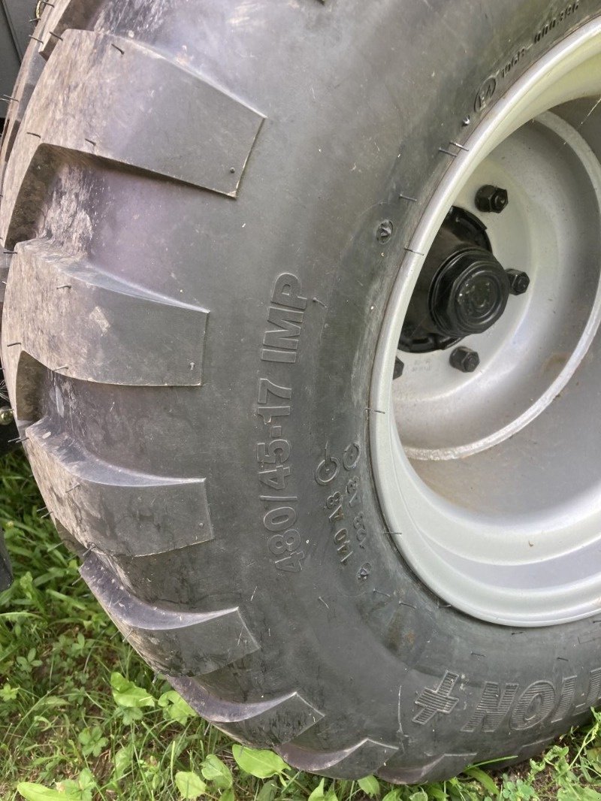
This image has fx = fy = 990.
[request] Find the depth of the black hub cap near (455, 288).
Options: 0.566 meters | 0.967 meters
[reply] 0.967 meters
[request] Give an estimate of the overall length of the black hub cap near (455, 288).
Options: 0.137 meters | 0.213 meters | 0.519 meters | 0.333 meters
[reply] 0.137 meters
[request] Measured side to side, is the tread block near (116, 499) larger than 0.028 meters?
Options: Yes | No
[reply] Yes
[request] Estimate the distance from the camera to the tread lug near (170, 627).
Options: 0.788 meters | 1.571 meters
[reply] 0.788 meters
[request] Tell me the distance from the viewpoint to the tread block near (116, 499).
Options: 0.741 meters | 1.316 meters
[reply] 0.741 meters
